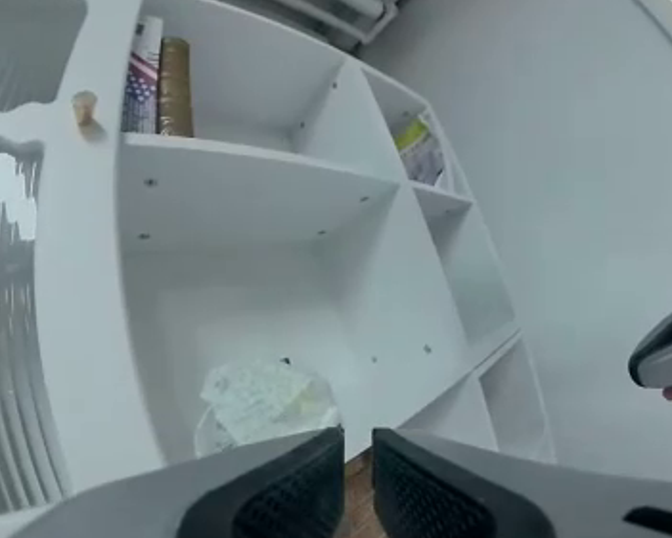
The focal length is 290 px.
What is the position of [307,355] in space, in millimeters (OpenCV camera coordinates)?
(-54, 158, 517)

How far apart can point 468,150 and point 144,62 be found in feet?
3.40

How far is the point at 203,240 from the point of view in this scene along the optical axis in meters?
0.45

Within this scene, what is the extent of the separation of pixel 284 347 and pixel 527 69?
117.9 centimetres

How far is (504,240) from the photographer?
36.13 inches

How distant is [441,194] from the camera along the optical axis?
0.54 meters

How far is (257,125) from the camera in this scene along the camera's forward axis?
2.078 feet

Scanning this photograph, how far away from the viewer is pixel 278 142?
0.66 metres

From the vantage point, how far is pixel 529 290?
2.827 feet

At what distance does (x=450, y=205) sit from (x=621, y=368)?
78.1cm

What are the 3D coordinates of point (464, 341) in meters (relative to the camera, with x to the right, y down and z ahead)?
(0.198, 0.112, 0.411)

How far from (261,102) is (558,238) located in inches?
36.92

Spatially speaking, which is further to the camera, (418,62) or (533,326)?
(418,62)

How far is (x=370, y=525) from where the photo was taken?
50.2 cm

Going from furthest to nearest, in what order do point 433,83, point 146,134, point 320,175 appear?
point 433,83, point 320,175, point 146,134

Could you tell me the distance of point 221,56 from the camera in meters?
0.44

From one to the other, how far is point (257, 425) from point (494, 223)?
1008mm

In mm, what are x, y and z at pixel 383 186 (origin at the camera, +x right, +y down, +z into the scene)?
(76, -133, 453)

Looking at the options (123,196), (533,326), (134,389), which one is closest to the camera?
(134,389)

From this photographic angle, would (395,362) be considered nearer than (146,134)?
No

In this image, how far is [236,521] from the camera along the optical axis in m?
0.05

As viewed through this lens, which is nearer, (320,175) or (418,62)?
(320,175)

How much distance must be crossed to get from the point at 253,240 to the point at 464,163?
87.2cm
